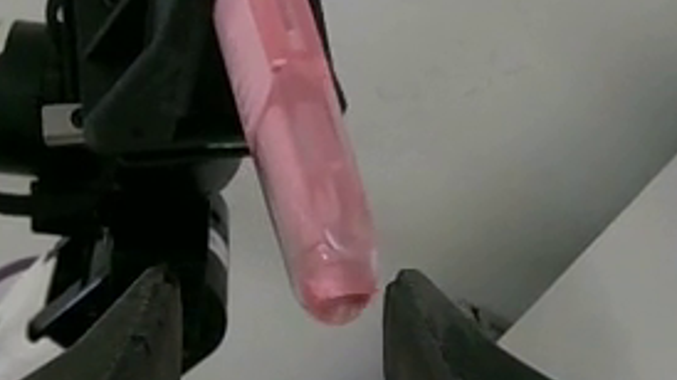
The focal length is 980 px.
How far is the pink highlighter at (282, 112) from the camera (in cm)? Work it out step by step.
Physical span: about 1.6 cm
Edge pixels: (244, 123), (336, 97)
Apparent span = sqrt((336 - 244)^2 + (123 - 97)^2) = 96 px
Depth = focal length * physical span / apparent span = 980 * 1.6 / 96 = 16.3 cm
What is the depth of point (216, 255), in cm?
37.5
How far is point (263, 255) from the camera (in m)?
0.87
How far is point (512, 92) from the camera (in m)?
0.81
